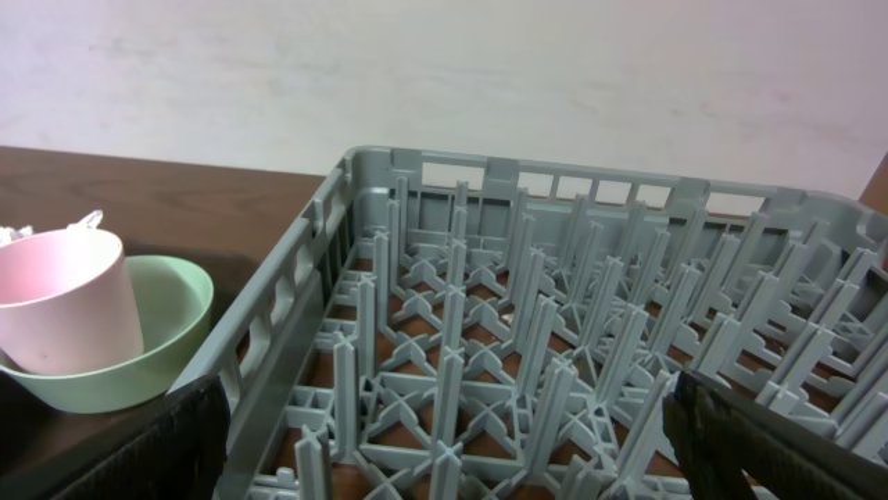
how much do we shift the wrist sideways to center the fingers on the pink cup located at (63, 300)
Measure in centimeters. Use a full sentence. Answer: With respect to the gripper tips, the lateral displacement of the pink cup located at (63, 300) is 19.7 cm left.
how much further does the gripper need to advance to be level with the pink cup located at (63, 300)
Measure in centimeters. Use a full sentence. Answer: Ignoring sideways offset, the pink cup located at (63, 300) is ahead of the fingertips along the tool axis by 12.6 cm.
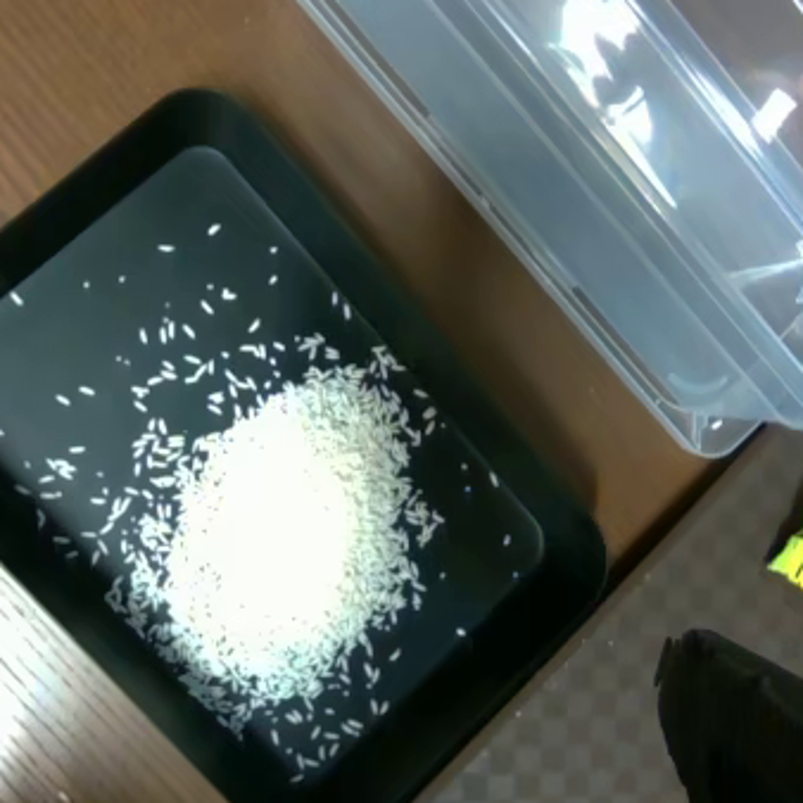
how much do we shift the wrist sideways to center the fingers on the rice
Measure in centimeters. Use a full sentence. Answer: With respect to the gripper tips, the lateral displacement of the rice is 0.7 cm left.
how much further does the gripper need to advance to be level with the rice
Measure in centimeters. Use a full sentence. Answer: Ignoring sideways offset, the rice is ahead of the fingertips along the tool axis by 21.3 cm.
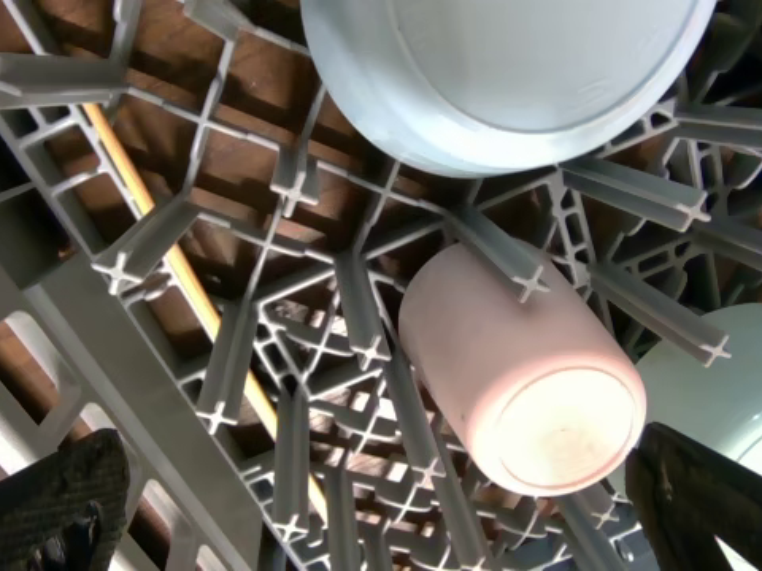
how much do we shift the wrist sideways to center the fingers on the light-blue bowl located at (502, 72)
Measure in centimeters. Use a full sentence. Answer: With respect to the gripper tips, the lateral displacement of the light-blue bowl is 3.3 cm right.
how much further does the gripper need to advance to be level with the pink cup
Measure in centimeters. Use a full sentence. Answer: Ignoring sideways offset, the pink cup is ahead of the fingertips along the tool axis by 5.4 cm.
